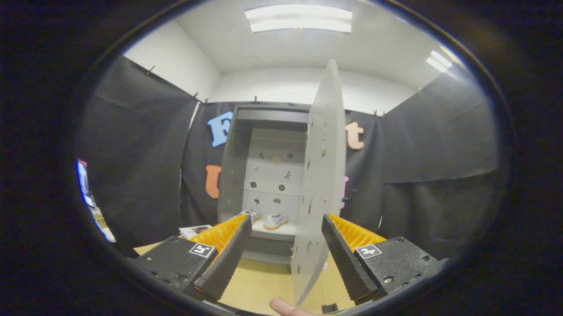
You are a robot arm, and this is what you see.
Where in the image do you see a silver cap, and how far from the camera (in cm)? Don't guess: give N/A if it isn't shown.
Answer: N/A
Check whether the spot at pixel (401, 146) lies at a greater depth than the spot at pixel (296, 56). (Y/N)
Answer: N.
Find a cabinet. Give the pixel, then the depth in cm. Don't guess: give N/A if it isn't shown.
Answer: (233, 162), 67.2cm
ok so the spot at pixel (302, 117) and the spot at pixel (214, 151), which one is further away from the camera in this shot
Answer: The spot at pixel (214, 151).
